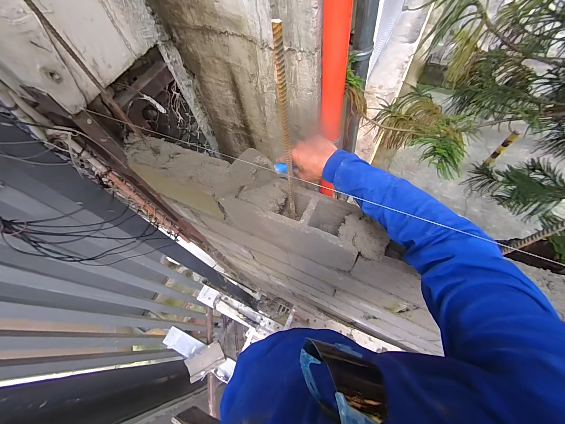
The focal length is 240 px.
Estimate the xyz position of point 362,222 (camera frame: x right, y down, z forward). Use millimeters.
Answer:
(193, 25, 576)

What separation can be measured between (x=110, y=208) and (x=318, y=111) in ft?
2.985

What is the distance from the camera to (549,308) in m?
0.247

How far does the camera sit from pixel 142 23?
2.225ft

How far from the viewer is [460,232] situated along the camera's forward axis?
0.323m

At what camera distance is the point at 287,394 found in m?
0.277

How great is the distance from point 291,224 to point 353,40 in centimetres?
59.1

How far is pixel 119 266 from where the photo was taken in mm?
1202

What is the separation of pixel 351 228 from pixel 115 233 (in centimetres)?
103.5

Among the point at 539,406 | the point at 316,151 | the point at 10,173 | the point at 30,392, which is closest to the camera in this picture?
the point at 539,406

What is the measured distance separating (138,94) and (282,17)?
492 mm

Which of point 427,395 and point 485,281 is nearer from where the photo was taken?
point 427,395

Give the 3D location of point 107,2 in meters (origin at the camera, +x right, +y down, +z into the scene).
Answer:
(-0.431, -0.516, 0.592)

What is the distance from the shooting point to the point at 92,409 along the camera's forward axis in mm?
1230

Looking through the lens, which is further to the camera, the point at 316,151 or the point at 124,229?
the point at 124,229

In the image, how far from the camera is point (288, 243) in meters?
0.714

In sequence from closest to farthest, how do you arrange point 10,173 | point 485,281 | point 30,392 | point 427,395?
point 427,395 → point 485,281 → point 10,173 → point 30,392

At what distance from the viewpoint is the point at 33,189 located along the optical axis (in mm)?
781

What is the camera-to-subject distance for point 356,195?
431mm

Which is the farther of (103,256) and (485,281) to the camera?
(103,256)

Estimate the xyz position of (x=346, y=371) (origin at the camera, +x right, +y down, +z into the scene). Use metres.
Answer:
(0.064, 0.159, 0.240)

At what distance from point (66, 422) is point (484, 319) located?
5.583ft

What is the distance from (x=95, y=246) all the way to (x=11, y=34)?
808 mm
